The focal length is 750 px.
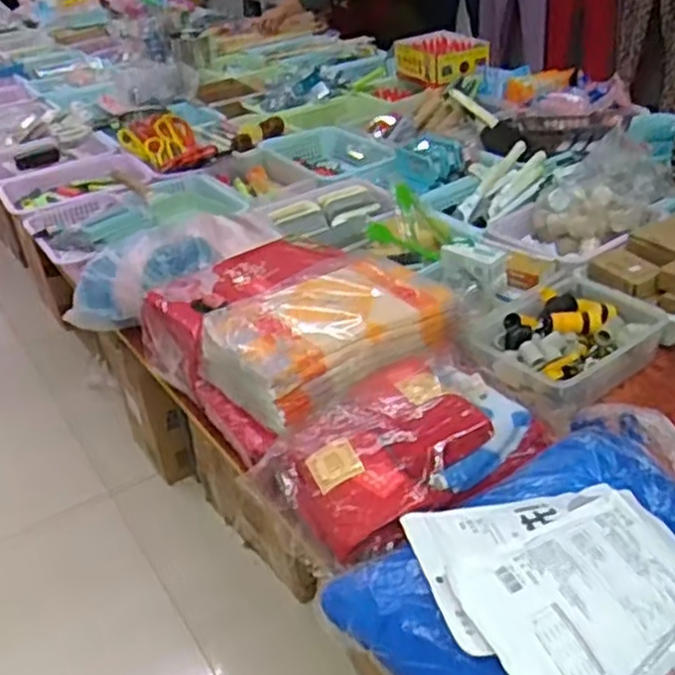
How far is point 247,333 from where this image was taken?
3.346 ft

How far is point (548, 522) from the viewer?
792mm

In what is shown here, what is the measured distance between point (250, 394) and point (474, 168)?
35.58 inches

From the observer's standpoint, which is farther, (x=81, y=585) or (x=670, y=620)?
(x=81, y=585)

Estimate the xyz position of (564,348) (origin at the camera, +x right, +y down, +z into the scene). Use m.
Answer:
(0.341, 0.017, 1.128)

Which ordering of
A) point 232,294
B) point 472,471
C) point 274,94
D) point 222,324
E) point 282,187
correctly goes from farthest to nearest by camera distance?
point 274,94, point 282,187, point 232,294, point 222,324, point 472,471

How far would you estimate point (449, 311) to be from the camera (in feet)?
3.67

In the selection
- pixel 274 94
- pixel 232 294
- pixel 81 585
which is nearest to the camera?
pixel 232 294

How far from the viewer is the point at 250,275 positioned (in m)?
1.23

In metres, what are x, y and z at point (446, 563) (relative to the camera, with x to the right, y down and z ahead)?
(0.105, 0.219, 0.728)

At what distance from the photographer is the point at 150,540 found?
62.98 inches

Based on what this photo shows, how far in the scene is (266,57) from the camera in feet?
9.09

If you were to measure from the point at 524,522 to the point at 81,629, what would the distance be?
1.00 meters

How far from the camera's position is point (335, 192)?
1.64 metres

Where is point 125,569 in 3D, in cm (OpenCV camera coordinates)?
(-43.7, 47.7, 154.1)

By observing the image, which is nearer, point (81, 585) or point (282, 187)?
point (81, 585)

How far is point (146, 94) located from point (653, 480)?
1919mm

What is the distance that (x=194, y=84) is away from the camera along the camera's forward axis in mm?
2363

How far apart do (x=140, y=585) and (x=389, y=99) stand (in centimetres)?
153.7

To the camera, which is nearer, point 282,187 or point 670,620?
point 670,620

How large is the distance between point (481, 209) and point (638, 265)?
16.32 inches

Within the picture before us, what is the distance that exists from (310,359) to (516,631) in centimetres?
43.1

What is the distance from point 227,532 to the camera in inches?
63.84
